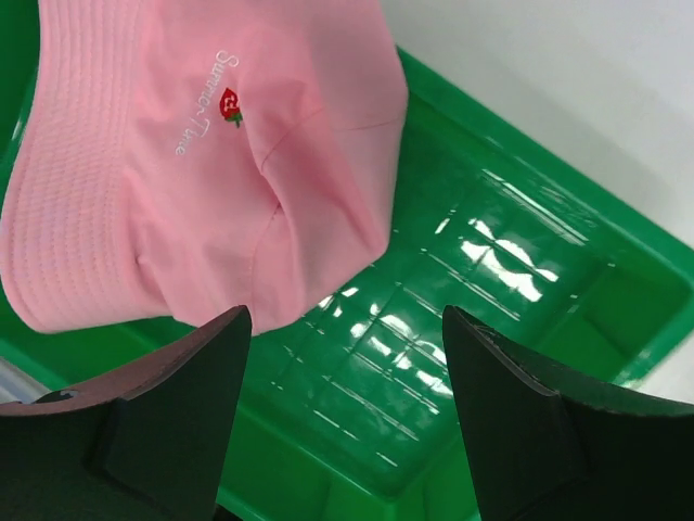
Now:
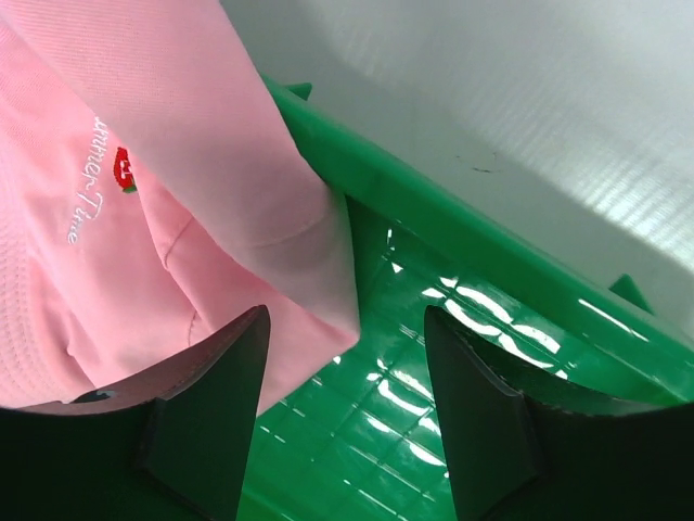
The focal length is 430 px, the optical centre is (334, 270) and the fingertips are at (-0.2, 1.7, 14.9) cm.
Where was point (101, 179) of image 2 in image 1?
[209, 109]
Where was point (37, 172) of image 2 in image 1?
[153, 102]
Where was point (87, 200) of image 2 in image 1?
[196, 123]
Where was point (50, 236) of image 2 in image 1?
[157, 151]
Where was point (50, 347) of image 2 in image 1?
[126, 254]
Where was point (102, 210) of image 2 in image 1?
[208, 130]
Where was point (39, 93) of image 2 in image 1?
[181, 37]
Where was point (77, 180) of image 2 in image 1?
[190, 108]
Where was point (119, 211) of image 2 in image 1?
[221, 133]
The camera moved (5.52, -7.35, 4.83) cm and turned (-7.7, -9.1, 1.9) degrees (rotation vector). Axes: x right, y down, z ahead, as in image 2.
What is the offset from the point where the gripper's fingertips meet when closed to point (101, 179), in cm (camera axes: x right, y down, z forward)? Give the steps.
In image 1: (209, 109)
Lens distortion: small
With the camera's turn undone = (209, 109) rotated by (7.7, 9.1, -1.9) degrees = (269, 50)
Shift in x = 269 - 101 = 168 px
Pixels from centre = 269 - 334 = -65 px
Depth = (focal length * move right - pixels from centre * move ahead) / shift = (430 * 5.52 - (-65) * 4.83) / 168 = (2373.6 - (-313.95)) / 168 = 2687.55 / 168 = 16.0 cm
Right of the camera = (x - centre x) * depth / focal length = (101 - 334) * 16.0 / 430 = -8.7 cm
Down from the camera = (y - centre y) * depth / focal length = (179 - 270) * 16.0 / 430 = -3.4 cm
From the fingertips = (right, down, depth) - fingertips = (-8.7, -3.4, 16.0) - (-0.2, 1.7, 14.9) = (-8.5, -5.1, 1.1) cm
If I closed now, would that point be between the fingertips? no
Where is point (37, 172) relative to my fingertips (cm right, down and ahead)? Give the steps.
In image 1: (153, 102)
Lens distortion: small
With the camera's turn undone = (153, 102) rotated by (7.7, 9.1, -1.9) degrees = (214, 48)
Shift in x = 214 - 37 = 177 px
Pixels from centre = 214 - 334 = -120 px
Depth = (focal length * move right - pixels from centre * move ahead) / shift = (430 * 5.52 - (-120) * 4.83) / 177 = (2373.6 - (-579.6)) / 177 = 2953.2 / 177 = 16.7 cm
Right of the camera = (x - centre x) * depth / focal length = (37 - 334) * 16.7 / 430 = -11.5 cm
Down from the camera = (y - centre y) * depth / focal length = (172 - 270) * 16.7 / 430 = -3.8 cm
From the fingertips = (right, down, depth) - fingertips = (-11.5, -3.8, 16.7) - (-0.2, 1.7, 14.9) = (-11.3, -5.5, 1.8) cm
If I closed now, would that point be between the fingertips? no
